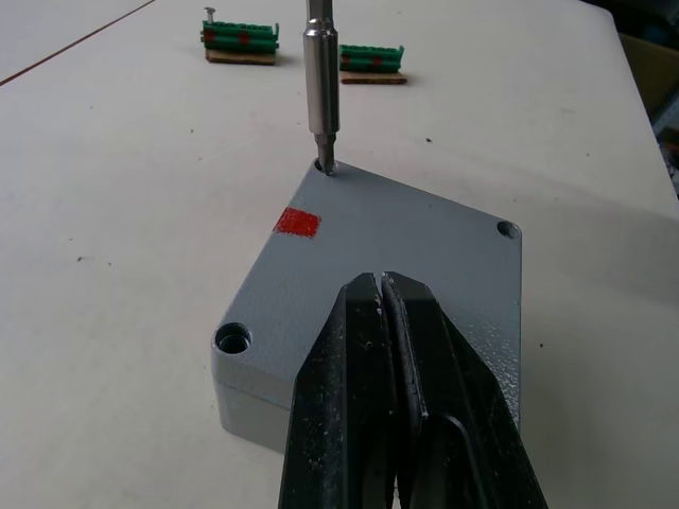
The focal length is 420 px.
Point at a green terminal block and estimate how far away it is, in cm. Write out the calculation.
Position in the image: (357, 58)
Endpoints: (371, 47), (371, 72)
Size in pixels = 72 - 47 = 25 px
True size ~ 1.6 cm
Distance from the camera = focal length * true size / size in pixels = 420 * 1.6 / 25 = 26.9 cm
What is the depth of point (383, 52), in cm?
27.6
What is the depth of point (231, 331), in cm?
9.6
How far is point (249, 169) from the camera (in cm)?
20.7
